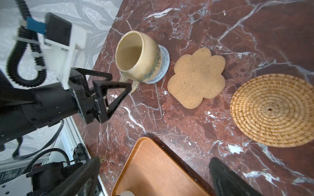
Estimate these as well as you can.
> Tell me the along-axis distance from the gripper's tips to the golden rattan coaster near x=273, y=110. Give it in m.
0.08 m.
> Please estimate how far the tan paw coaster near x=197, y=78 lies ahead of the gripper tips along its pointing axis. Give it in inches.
7 in.
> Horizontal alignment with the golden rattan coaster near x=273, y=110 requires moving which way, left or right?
Right.
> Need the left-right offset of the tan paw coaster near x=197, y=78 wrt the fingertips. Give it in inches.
Right: 4 in.
